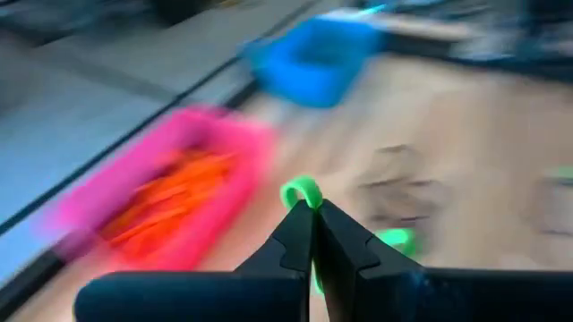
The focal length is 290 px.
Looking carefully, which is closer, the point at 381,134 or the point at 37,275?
the point at 37,275

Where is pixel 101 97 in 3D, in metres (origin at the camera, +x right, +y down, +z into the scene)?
(-1.408, -0.501, 2.167)

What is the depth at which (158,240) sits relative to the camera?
0.283m

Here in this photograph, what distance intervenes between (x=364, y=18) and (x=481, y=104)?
0.349 meters

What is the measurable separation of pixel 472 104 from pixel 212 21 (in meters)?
3.246

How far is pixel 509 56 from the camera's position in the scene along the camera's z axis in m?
0.464

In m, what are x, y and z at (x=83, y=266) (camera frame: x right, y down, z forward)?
(-0.200, 0.101, 0.280)

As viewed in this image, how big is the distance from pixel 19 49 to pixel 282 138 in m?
3.850

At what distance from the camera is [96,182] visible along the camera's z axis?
0.911 feet

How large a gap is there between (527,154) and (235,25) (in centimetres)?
314.9

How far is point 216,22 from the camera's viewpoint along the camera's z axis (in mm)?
3112

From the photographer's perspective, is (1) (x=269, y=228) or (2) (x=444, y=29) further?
(2) (x=444, y=29)

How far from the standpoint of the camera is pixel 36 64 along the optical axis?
2627 millimetres

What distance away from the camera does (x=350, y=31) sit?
0.512 metres

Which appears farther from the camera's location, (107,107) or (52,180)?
(107,107)

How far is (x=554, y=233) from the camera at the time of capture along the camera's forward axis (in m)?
0.275

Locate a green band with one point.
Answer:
[302,191]

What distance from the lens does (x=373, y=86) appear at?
47.4 cm
